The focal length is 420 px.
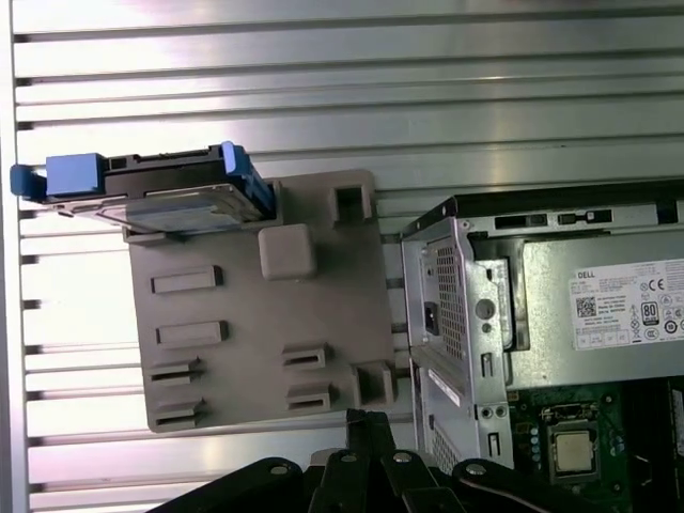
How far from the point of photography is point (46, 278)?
0.368 m

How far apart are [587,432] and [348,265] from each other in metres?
0.244

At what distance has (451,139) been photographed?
38.0 cm

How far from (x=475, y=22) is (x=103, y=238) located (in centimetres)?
38.8

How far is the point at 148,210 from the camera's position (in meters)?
0.248

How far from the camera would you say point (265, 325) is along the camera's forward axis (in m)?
0.363

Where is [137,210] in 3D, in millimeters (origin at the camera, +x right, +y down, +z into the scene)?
(-120, -30, 245)

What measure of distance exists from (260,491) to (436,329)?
241 mm

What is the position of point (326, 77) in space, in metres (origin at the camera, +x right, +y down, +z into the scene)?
(-0.015, -0.166, 0.379)

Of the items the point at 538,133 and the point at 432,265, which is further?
the point at 538,133

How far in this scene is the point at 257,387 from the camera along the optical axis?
362 millimetres

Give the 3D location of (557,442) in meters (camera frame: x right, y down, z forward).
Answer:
(0.178, 0.151, 0.348)

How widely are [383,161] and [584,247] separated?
20.0cm

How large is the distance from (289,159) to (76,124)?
0.193 metres

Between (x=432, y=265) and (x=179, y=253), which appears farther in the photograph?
(x=179, y=253)

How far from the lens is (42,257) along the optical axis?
0.370m

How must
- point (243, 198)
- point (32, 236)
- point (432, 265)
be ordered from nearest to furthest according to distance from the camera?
point (243, 198) → point (432, 265) → point (32, 236)

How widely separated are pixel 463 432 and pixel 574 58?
356mm

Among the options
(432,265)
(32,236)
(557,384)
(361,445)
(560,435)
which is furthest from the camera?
(32,236)

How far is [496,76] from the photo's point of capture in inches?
15.10

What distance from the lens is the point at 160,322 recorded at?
35.9 cm

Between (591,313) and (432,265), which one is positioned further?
(432,265)

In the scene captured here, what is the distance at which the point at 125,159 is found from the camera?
22.2 cm
